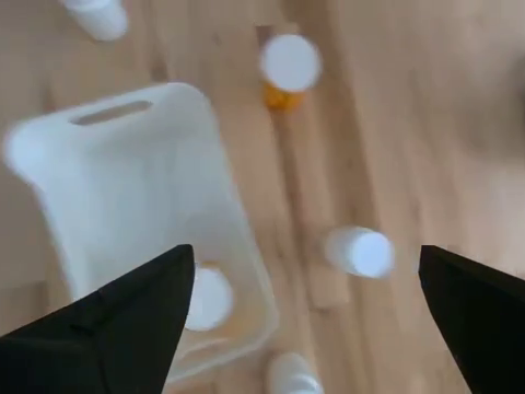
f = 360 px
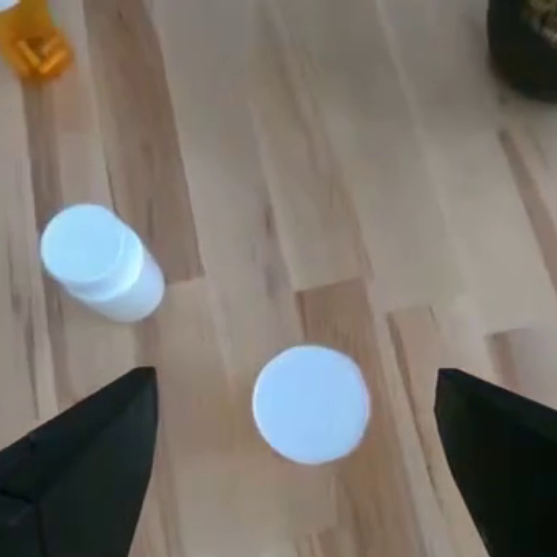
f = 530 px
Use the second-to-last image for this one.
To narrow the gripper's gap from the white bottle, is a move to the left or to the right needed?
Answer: right
